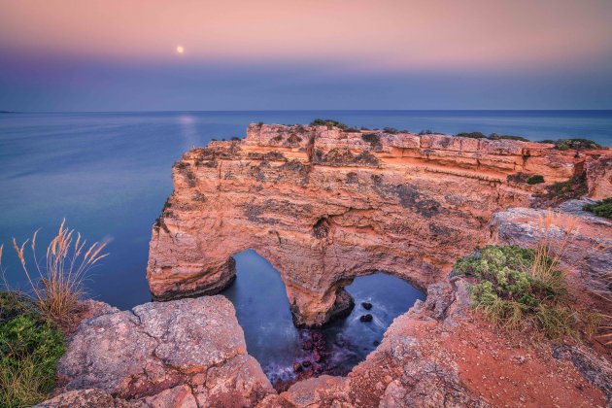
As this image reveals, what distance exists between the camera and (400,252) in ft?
53.7

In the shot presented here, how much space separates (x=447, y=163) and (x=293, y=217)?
9.01m

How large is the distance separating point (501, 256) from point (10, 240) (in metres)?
35.0

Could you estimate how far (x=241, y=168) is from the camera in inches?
714

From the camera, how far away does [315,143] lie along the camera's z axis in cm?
1688

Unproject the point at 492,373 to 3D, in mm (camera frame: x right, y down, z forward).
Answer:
(2963, 2700, 4570)

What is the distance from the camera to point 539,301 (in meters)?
5.40

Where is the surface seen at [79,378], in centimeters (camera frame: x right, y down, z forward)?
(-353, 272, 447)

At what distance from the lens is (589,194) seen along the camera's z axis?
11328mm

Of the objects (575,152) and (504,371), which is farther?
(575,152)

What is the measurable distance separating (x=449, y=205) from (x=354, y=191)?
4.98m

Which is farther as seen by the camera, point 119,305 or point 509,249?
point 119,305

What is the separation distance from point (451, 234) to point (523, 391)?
11.5m

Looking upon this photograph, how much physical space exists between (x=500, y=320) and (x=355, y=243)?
1177cm

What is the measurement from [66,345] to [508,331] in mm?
7661

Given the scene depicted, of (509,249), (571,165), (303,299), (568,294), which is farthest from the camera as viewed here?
(303,299)

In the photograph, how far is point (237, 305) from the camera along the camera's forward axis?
21125 millimetres

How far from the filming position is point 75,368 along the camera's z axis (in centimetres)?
455

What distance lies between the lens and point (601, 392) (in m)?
4.16

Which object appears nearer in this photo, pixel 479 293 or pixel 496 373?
pixel 496 373

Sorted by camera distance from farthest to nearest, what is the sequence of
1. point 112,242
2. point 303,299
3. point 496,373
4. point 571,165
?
1. point 112,242
2. point 303,299
3. point 571,165
4. point 496,373

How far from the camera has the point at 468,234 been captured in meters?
14.6

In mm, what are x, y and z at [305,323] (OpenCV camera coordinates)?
(-32, 7858, 18797)
